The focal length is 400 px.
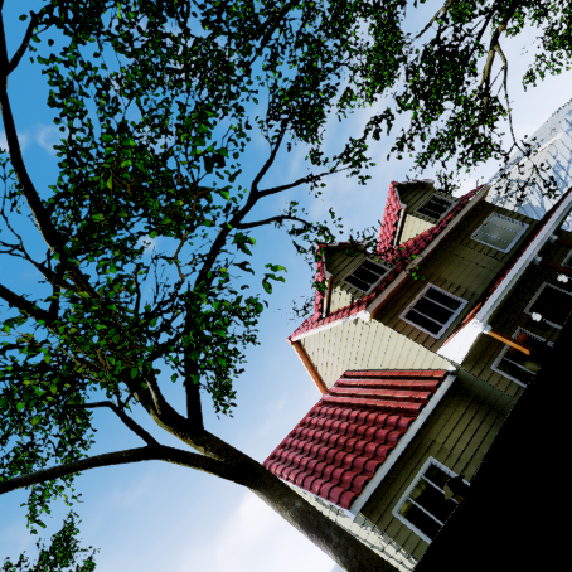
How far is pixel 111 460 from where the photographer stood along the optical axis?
779 cm

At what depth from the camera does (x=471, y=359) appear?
40.3ft

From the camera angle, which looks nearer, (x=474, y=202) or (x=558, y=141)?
(x=474, y=202)

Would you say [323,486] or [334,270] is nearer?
[323,486]

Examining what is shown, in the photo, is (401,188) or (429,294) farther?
(401,188)

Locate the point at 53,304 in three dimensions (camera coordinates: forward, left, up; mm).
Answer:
(9604, 5778, -487)

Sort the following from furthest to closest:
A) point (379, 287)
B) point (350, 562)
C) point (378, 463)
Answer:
point (379, 287)
point (378, 463)
point (350, 562)

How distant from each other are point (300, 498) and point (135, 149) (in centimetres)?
855

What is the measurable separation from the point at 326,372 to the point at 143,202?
37.6ft

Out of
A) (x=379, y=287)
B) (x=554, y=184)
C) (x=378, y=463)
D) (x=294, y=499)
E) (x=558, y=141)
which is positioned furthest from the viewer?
(x=558, y=141)

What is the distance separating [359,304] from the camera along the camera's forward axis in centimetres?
1373

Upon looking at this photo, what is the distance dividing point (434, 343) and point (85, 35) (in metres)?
12.0

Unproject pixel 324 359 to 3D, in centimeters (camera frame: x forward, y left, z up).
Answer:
(1723, -163, -325)

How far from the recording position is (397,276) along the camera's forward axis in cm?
1472

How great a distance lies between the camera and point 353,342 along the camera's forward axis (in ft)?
49.3

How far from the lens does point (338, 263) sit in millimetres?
15242

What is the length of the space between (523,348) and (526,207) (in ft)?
75.2

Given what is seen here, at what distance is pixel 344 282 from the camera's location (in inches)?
574

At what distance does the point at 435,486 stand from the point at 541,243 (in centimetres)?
777

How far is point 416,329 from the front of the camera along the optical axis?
1311 cm

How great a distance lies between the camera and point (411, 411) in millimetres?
11749

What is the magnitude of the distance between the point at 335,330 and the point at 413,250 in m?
4.14

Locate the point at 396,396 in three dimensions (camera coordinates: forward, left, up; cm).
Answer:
(1277, -347, -355)
